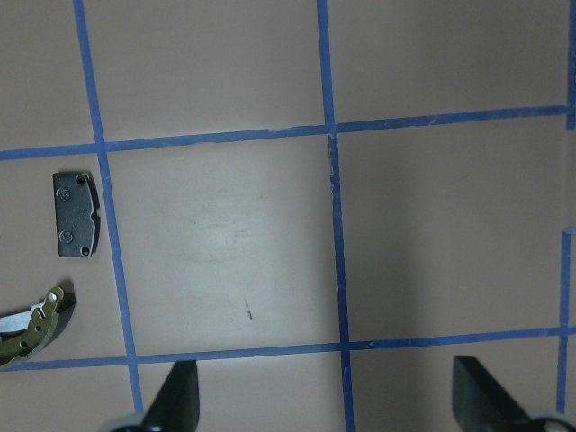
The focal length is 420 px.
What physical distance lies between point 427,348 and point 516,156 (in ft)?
0.746

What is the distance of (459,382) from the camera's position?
0.140m

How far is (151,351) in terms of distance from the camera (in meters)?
0.474

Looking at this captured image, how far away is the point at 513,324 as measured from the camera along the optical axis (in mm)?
459

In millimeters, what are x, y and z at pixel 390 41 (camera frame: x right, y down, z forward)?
(99, -175, 414)

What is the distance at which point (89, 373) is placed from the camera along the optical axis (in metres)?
0.480

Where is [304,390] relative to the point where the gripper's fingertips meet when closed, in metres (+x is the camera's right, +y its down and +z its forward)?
(0.004, 0.140, 0.318)

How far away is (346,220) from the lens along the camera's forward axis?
0.445 m

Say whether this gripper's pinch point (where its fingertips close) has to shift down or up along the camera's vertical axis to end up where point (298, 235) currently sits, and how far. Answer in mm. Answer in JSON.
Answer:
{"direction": "up", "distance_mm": 39}

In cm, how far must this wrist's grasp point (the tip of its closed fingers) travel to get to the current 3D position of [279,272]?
29.6

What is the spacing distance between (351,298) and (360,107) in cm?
20.4

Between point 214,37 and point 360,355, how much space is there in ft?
1.221

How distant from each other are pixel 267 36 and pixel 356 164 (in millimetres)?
156

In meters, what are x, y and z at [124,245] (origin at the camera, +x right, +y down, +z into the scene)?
(-0.180, 0.030, 0.454)

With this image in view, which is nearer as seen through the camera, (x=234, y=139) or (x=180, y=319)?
(x=234, y=139)

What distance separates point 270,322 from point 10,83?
0.371 meters

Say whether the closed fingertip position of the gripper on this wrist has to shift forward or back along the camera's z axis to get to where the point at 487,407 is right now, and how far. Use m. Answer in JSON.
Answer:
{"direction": "back", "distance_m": 0.041}

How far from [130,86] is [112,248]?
0.567 feet

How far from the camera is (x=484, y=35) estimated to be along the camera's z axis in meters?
0.411

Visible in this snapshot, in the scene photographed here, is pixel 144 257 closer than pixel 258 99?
No

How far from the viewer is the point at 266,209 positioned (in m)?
0.444

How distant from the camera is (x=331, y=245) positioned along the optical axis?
0.449 meters

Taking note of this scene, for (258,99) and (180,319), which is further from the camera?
(180,319)

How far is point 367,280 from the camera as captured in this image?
45.5 centimetres

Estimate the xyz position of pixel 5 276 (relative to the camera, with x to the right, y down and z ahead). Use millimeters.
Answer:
(-316, 66, 462)
